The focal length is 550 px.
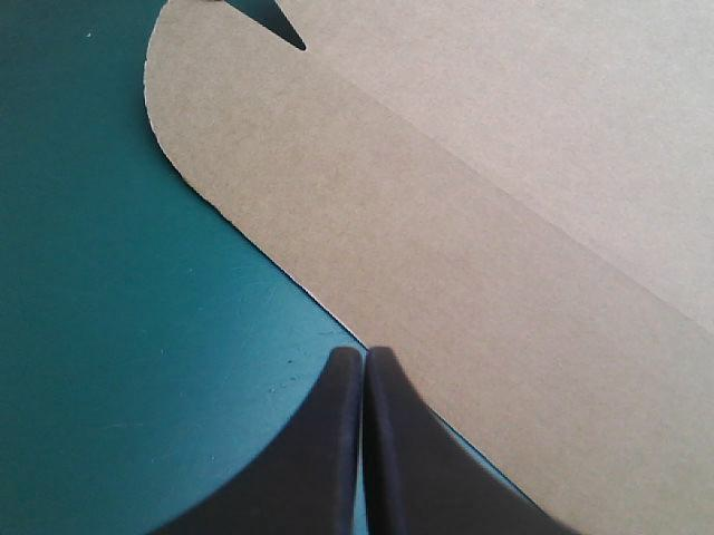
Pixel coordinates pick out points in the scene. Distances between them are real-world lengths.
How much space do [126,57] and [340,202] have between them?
0.17m

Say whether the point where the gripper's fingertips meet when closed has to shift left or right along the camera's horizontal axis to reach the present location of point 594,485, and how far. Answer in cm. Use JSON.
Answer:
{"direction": "right", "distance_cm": 9.7}

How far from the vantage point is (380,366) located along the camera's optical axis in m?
0.11

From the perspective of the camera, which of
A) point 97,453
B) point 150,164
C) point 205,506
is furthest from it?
point 150,164

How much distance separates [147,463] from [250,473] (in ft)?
0.59

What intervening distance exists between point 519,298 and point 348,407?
196 millimetres

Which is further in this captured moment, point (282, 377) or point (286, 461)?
point (282, 377)

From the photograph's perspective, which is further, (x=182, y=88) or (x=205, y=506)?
(x=182, y=88)

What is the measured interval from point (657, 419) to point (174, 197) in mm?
256

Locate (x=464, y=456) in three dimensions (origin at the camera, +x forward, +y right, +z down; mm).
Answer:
(78, 15, 30)

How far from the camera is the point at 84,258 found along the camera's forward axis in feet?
0.90

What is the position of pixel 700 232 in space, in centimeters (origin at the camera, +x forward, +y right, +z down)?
(29.8, 18.4, -0.5)

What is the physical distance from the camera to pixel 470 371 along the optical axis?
0.25 meters

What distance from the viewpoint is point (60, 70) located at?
0.34 meters

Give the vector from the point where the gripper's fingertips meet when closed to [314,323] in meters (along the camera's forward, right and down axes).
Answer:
(0.140, -0.021, 0.007)

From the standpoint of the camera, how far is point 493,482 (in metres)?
0.07

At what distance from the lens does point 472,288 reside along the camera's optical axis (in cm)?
27.2

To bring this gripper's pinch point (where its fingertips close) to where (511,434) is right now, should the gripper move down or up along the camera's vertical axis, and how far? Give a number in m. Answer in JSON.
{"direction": "down", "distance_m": 0.050}

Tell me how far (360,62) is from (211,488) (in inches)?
10.17

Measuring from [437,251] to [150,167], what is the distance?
0.538ft

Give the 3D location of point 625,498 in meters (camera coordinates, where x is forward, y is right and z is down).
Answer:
(0.227, 0.110, 0.105)

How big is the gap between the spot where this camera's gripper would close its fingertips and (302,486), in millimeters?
54

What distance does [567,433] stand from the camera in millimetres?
239

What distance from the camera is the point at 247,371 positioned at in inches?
9.80

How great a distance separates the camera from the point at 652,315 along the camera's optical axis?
10.63 inches

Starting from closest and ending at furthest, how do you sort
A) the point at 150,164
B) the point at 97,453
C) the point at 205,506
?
the point at 205,506
the point at 97,453
the point at 150,164

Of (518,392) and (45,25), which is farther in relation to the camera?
(45,25)
